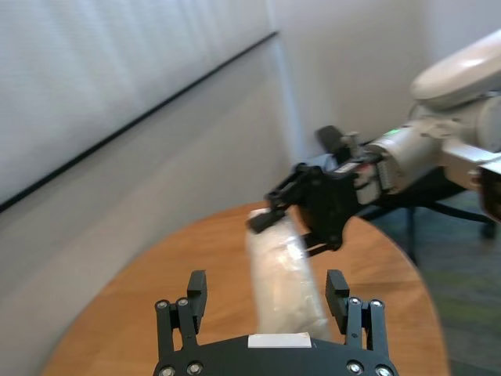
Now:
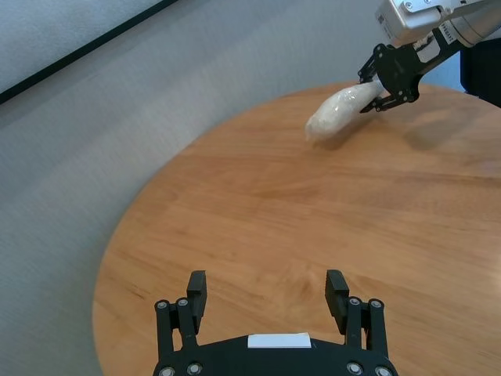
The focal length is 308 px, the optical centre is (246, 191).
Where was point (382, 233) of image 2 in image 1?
hidden
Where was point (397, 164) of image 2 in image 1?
hidden
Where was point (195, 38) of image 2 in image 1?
[107, 182]
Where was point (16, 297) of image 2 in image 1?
out of view
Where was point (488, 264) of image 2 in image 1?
hidden
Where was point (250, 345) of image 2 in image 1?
on the gripper
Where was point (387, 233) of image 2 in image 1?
hidden
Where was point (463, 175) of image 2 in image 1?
[352, 282]
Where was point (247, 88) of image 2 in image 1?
[162, 215]
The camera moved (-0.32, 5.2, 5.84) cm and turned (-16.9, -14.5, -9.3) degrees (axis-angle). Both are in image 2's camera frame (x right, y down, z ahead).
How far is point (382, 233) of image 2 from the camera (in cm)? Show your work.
Same point in image 1: hidden, so can't triangulate
Estimated depth ≈ 32.4 cm
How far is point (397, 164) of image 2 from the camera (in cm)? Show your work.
Same point in image 1: hidden, so can't triangulate
Estimated depth ≈ 38.5 cm
